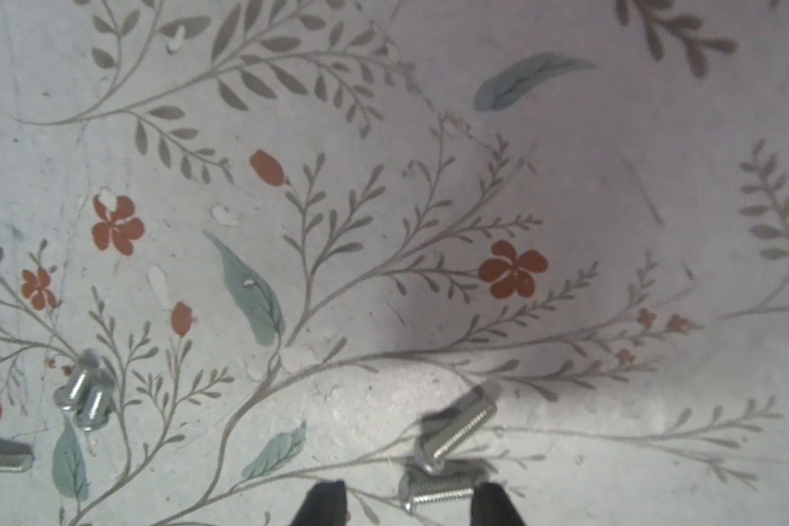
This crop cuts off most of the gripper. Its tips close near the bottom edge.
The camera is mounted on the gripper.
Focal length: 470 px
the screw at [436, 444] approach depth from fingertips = 1.0 inches
